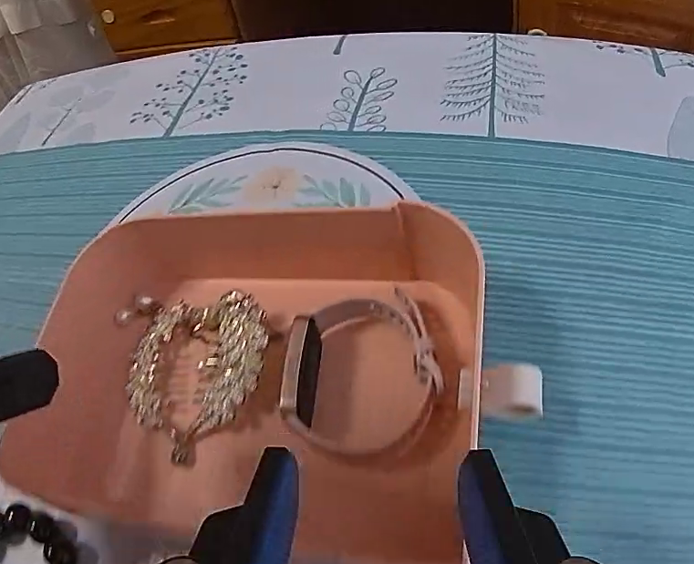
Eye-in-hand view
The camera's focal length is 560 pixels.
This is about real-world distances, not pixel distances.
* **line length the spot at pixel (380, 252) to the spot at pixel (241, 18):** 95.1 cm
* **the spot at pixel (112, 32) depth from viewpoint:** 108.6 cm
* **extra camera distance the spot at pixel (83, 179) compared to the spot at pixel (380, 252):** 9.1 cm
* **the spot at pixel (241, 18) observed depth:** 99.6 cm
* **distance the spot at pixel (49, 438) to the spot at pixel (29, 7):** 123.3 cm
